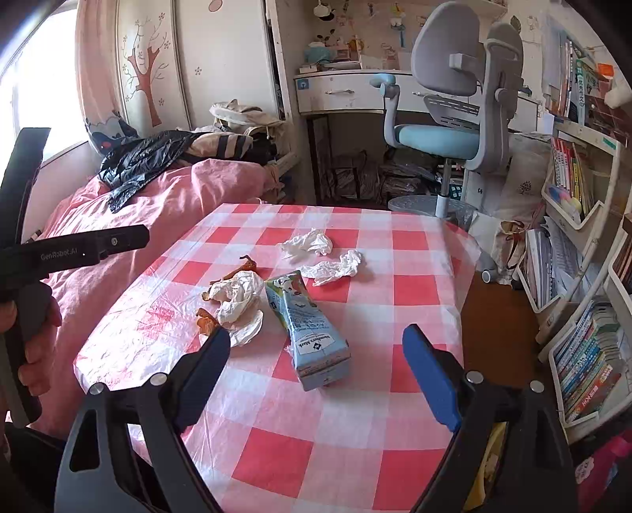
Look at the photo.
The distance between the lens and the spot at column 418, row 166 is 130.0 cm.
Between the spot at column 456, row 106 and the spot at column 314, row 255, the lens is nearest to the spot at column 314, row 255.
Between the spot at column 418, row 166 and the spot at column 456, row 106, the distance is 86.5 cm.
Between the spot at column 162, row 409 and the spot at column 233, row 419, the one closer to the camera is the spot at column 162, row 409.
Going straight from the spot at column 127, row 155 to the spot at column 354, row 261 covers 130.0 cm.
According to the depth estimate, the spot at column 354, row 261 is 32.4 cm from the camera.
